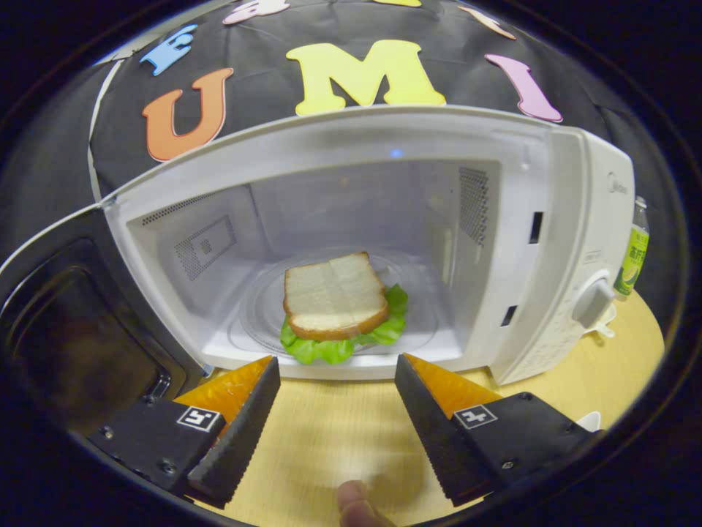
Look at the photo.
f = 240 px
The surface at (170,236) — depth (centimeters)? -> About 19 cm
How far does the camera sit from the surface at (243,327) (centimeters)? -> About 26 cm
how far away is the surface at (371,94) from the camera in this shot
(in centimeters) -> About 40 cm
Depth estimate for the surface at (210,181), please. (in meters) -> About 0.11 m
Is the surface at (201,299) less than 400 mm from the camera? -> Yes
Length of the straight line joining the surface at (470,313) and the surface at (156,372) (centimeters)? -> About 31 cm
